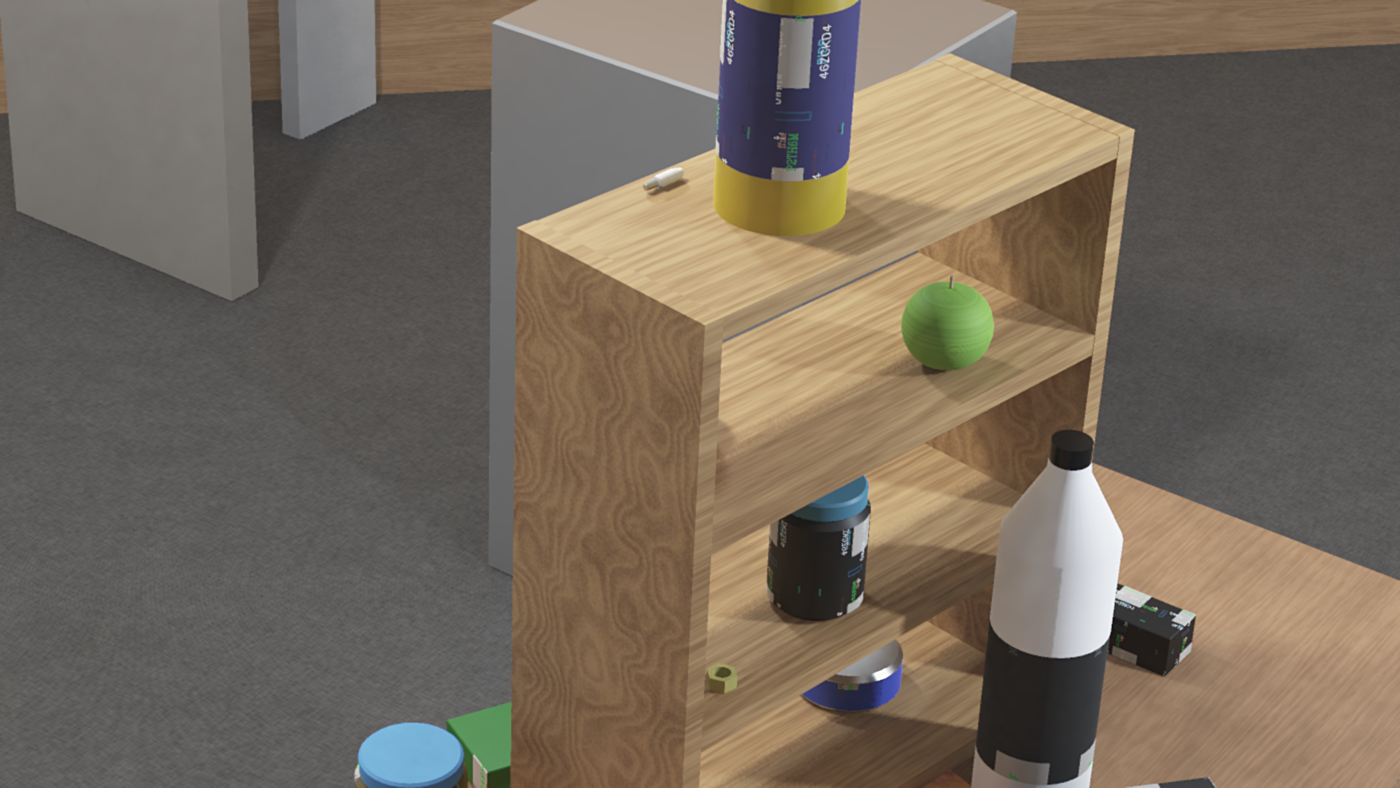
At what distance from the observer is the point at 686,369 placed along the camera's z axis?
1843mm

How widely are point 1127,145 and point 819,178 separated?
0.289 m

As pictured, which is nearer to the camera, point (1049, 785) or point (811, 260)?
point (811, 260)

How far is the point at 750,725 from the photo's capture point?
226.5 cm

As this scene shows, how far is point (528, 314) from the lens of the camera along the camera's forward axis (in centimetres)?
194.0

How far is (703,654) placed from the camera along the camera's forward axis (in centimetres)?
195.3

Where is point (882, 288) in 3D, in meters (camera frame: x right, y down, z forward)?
(0.136, -0.079, 2.207)

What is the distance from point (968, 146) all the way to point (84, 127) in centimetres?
275.8

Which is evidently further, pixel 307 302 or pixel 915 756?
pixel 307 302

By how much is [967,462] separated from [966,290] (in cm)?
25.0

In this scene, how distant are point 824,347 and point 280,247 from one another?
8.750 feet

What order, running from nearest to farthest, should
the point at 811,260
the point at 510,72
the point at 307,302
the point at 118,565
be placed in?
the point at 811,260 < the point at 510,72 < the point at 118,565 < the point at 307,302

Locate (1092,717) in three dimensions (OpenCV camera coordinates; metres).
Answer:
(0.288, 0.238, 2.169)

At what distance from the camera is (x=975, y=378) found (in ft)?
6.878

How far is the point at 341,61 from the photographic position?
503.0 centimetres

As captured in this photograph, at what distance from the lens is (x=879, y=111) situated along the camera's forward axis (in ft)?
6.880

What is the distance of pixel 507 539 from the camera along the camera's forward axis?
12.714 feet
